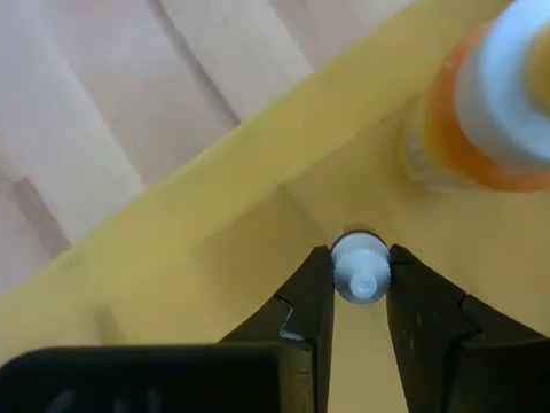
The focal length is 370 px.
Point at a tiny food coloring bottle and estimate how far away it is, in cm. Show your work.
Position in the image: (360, 267)
Edge pixels: (359, 230), (363, 304)
Span in pixels = √((363 - 359)² + (304 - 230)²) = 74 px
Actual span ≈ 2.0 cm
Depth = focal length × actual span / span in pixels = 370 × 2.0 / 74 = 10.0 cm
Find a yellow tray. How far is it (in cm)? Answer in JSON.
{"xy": [172, 286], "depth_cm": 16.2}
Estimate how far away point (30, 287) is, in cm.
16.9
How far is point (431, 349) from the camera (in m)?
0.07
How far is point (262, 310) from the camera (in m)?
0.07
